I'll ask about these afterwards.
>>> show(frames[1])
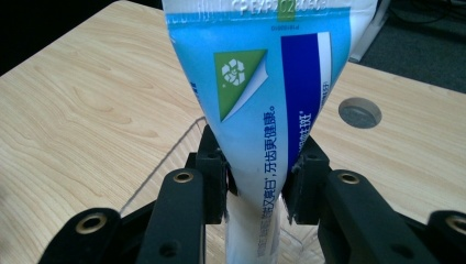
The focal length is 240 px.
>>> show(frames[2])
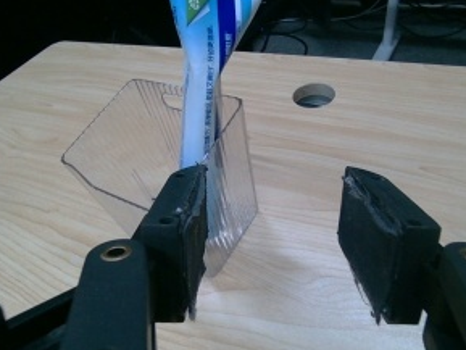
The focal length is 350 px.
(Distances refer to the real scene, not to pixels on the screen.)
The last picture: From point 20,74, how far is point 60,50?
about 87 mm
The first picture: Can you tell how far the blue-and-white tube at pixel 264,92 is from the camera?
about 64 mm
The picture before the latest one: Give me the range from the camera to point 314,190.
about 79 mm
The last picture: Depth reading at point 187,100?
about 211 mm
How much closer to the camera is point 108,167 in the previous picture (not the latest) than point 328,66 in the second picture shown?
161 mm
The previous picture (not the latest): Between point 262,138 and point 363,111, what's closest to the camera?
point 262,138
